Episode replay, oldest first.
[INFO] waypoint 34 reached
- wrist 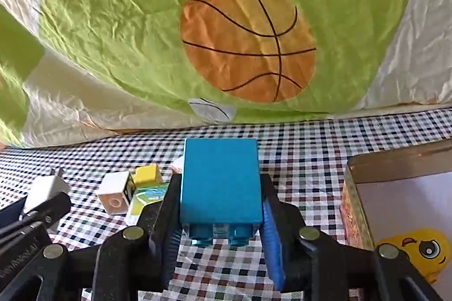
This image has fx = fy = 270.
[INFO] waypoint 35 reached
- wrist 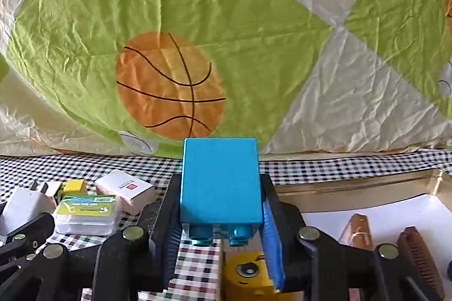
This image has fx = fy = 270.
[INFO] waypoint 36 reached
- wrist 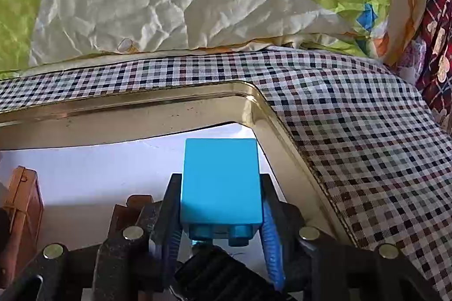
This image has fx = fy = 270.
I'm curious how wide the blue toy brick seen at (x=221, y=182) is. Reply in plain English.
Something like 3.1 cm.

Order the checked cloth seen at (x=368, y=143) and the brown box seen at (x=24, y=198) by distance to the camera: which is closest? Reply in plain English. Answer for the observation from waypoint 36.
The brown box is closer.

